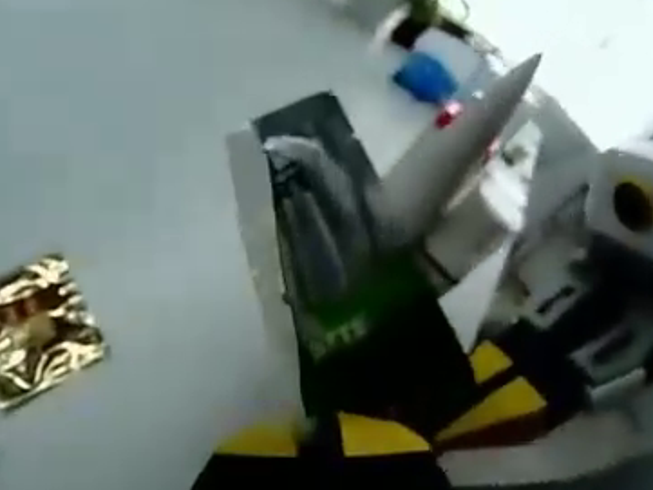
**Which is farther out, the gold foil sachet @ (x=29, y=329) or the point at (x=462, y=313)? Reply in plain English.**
The point at (x=462, y=313) is more distant.

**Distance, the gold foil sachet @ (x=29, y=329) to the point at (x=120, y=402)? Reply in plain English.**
Somewhere around 54mm.

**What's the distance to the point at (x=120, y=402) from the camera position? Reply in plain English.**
It's 138mm away.

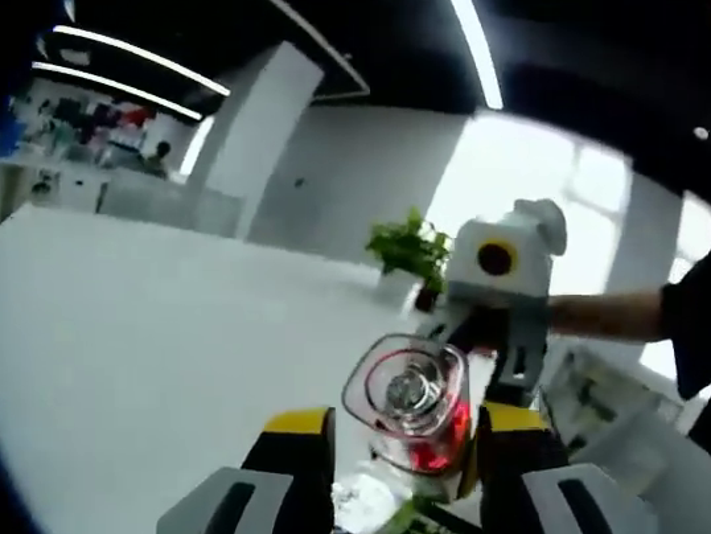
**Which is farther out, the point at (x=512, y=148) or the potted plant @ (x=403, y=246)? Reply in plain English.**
The point at (x=512, y=148) is more distant.

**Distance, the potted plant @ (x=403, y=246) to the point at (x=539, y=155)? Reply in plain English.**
Somewhere around 1980mm.

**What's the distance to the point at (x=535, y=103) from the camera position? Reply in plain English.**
It's 1928mm away.

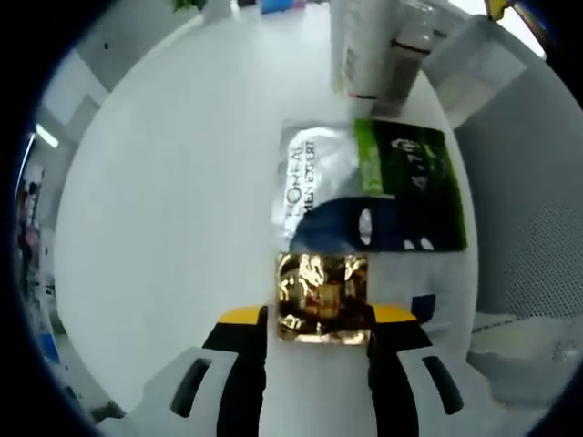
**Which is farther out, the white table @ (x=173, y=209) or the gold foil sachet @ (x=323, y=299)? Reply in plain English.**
The white table is more distant.

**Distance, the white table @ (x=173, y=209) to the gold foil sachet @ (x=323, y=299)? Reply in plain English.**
Somewhere around 153mm.

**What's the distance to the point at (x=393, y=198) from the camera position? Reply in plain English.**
It's 133mm away.

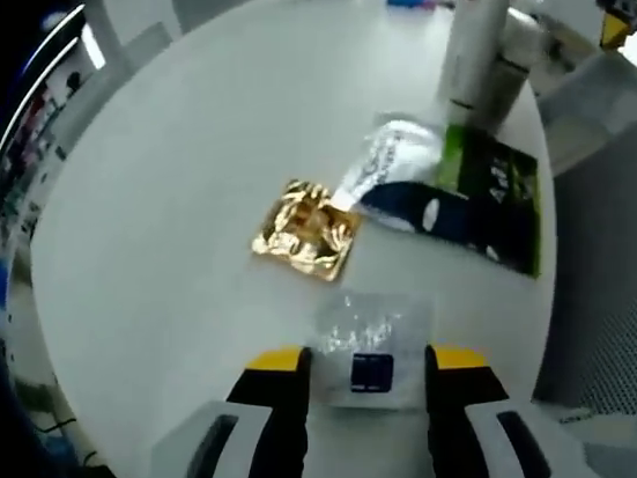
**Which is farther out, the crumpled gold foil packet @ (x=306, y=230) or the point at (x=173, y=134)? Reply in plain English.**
The point at (x=173, y=134) is more distant.

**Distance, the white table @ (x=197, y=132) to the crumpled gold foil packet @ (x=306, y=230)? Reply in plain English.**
Somewhere around 194mm.

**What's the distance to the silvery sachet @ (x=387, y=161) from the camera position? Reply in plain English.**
It's 172mm away.

